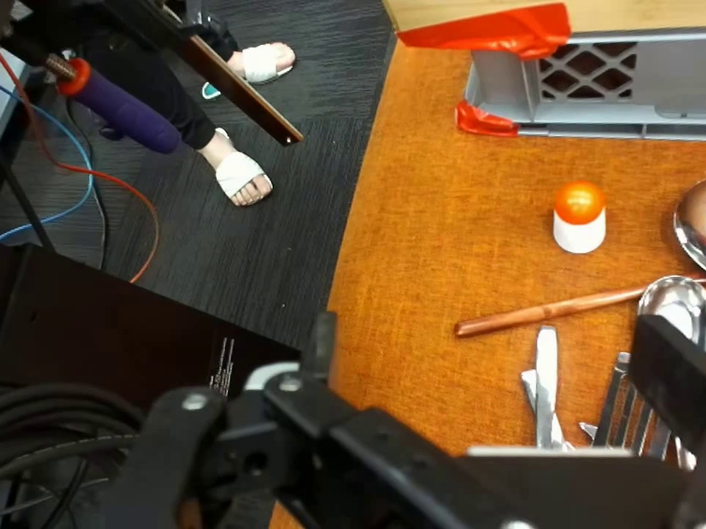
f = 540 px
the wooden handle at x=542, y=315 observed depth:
352 mm
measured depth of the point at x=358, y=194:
500 mm
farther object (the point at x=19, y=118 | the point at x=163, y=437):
the point at x=19, y=118
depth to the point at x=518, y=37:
320 mm
